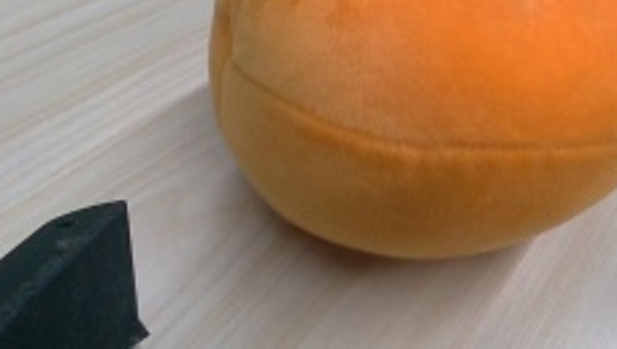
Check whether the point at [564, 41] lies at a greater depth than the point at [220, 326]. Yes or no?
no
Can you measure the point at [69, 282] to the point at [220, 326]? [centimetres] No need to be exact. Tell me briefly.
Straight line: 11 centimeters.
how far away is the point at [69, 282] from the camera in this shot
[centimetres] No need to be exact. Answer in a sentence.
I'd estimate 8 centimeters.
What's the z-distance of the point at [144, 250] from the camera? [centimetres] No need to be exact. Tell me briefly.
Estimated at 19 centimeters.
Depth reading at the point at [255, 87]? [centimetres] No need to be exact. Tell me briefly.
Approximately 14 centimeters.
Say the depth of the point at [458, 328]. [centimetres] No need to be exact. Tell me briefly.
Roughly 18 centimeters.
